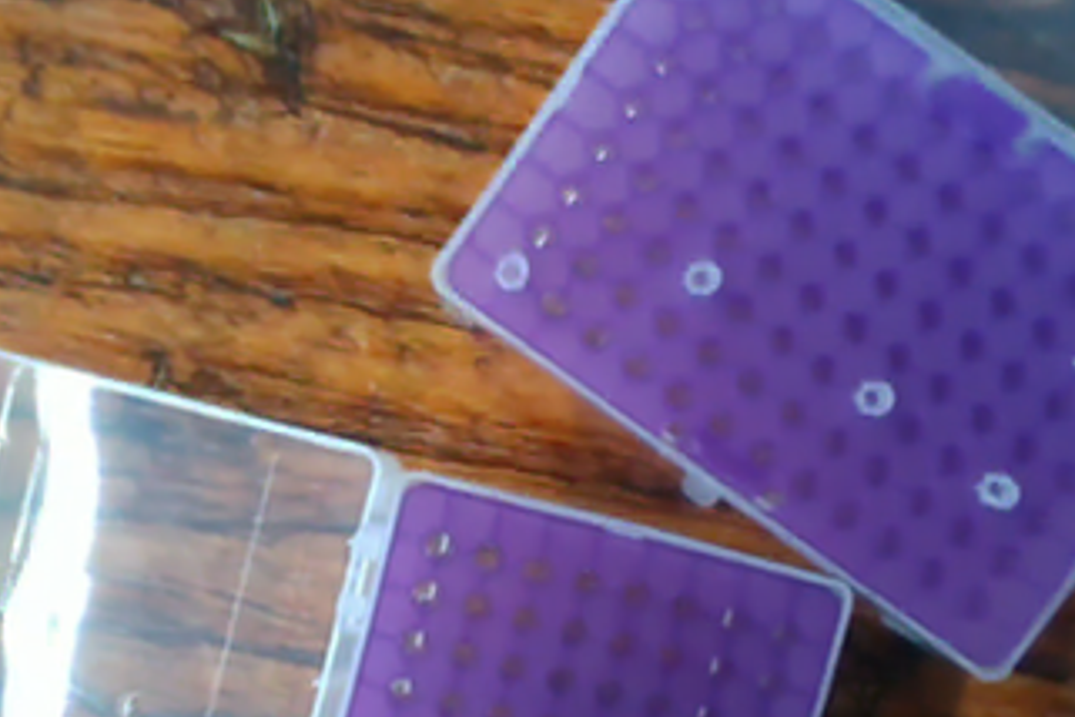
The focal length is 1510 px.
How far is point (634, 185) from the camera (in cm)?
26.0
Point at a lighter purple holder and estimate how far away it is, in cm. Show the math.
Position in the image: (842, 273)
Edge pixels: (699, 493), (1002, 84)
Span in the image = √((1002 − 699)² + (493 − 84)²) = 509 px
Real span ≈ 8.6 cm
Distance from the camera = focal length × real span ÷ span in the image = 1510 × 8.6 ÷ 509 = 25.5 cm
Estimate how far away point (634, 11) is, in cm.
25.8
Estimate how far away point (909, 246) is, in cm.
25.9
